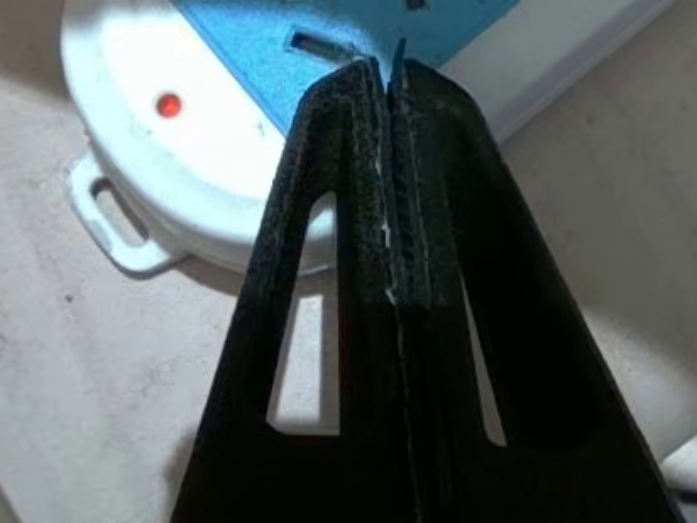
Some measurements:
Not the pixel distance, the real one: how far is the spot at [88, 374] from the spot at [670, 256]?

The distance is about 8.5 cm.

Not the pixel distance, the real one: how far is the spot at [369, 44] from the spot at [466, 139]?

The distance is about 2.7 cm.

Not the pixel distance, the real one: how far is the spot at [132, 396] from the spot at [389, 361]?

The distance is about 7.5 cm.

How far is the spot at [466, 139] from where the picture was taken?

Maybe 11.7 cm.

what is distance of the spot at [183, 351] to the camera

Approximately 15.9 cm.

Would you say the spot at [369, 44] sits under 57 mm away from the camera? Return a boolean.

False

